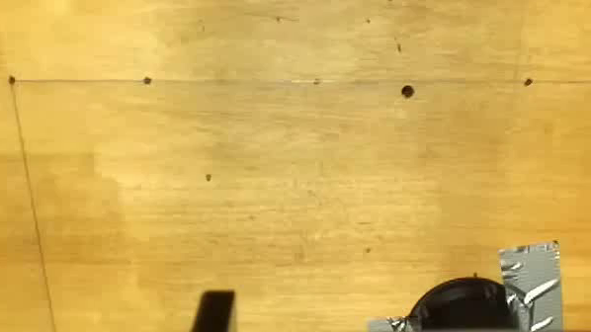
Q1. What depth would a depth sensor at the camera report for the spot at pixel <245, 109> (inches)?
A1. ~22 inches.

Q2. camera to the spot at pixel <270, 87> distance pls
(Unit: inches)
A2. ~22 inches.

Q3. what depth is the spot at pixel <440, 296> at
(Unit: inches)
A3. ~24 inches.

Q4. How much distance separates the camera from the spot at pixel <176, 44> (inches)?
A4. ~21 inches.

